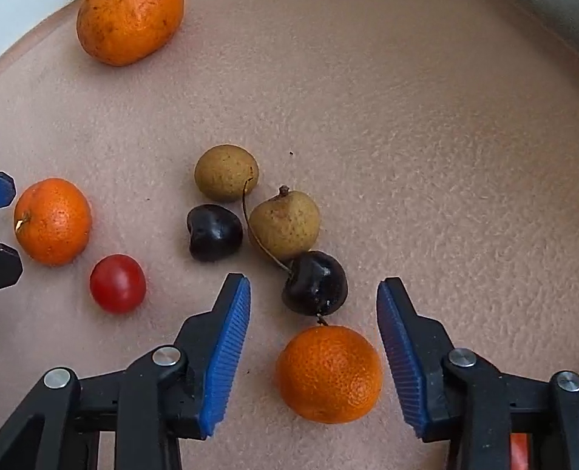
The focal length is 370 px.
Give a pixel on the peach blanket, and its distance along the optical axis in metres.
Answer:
(459, 171), 0.159 metres

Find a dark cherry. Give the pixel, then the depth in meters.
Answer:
[314, 282], 0.135 meters

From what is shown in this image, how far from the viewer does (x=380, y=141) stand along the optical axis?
167 millimetres

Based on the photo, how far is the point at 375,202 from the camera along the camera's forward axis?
0.159 meters

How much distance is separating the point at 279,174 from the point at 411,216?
6.2 cm

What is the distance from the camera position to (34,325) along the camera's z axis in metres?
0.151

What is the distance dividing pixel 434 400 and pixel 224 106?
163mm

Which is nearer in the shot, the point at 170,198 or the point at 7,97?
the point at 170,198

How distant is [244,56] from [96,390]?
0.596 ft

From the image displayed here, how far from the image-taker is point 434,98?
171 mm

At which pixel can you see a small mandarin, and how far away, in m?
[329,374], 0.111 m

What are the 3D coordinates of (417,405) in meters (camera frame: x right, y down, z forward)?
(0.027, 0.038, 0.072)

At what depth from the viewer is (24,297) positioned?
0.156 meters

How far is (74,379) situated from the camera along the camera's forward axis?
0.070 metres

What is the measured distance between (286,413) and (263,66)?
6.68 inches

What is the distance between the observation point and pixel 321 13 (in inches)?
7.72

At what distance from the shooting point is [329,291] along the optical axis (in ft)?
0.445

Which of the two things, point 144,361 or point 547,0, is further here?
point 547,0

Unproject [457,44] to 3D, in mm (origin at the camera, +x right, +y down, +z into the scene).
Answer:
(97, -108, 180)

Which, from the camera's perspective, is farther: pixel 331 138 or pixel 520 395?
pixel 331 138
